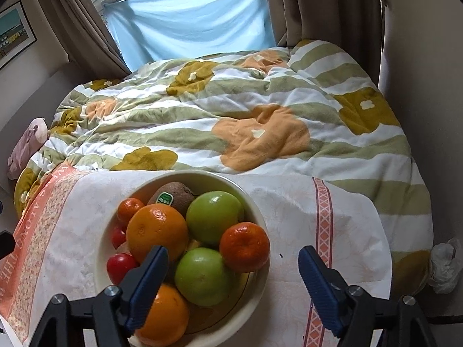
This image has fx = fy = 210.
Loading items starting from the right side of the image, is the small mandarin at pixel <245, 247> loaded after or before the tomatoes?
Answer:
Before
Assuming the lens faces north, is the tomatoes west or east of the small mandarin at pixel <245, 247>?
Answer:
West
